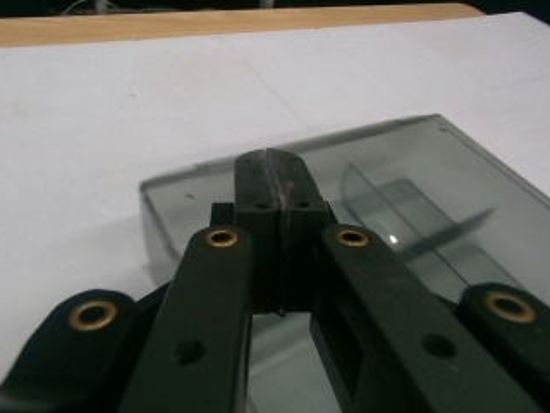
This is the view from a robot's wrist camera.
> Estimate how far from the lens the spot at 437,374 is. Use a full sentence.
The spot at 437,374 appears at a camera distance of 4.9 centimeters.
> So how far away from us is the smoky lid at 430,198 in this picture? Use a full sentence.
The estimated depth of the smoky lid at 430,198 from the camera is 25.3 centimeters.
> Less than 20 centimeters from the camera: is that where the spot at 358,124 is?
nope
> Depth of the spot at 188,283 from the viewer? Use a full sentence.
In this image, the depth of the spot at 188,283 is roughly 6.4 centimeters.
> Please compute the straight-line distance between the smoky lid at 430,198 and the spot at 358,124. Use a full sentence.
The smoky lid at 430,198 and the spot at 358,124 sit about 8.6 centimeters from each other.
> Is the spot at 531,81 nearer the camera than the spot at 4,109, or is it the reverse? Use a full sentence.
For the spot at 531,81 versus the spot at 4,109, closer to the camera is the spot at 4,109.
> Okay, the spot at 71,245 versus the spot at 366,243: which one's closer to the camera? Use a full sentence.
Checking the spot at 71,245 against the spot at 366,243, the one with less depth is the spot at 366,243.
